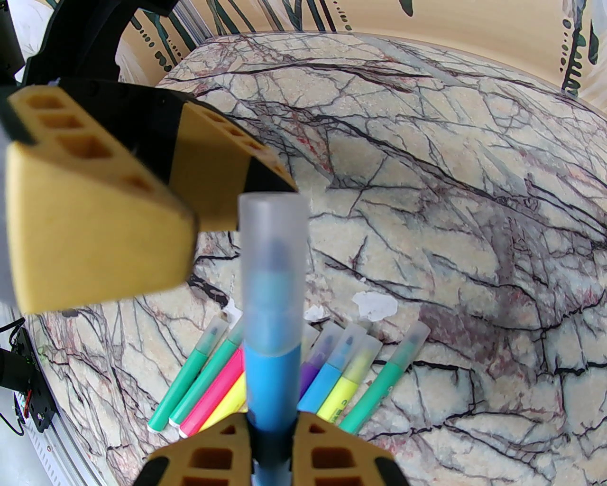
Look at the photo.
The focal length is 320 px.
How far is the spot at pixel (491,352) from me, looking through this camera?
Looks like 7.1 inches.

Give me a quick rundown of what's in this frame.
A yellow and black gripper holds a blue pen upright above a row of colorful pens on a veined, marble-look surface.

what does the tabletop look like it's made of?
Marble or a marble-look material

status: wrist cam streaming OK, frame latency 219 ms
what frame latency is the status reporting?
219 ms

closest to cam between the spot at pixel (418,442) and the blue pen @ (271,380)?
That would be the blue pen @ (271,380).

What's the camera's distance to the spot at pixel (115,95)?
About 4.1 inches.

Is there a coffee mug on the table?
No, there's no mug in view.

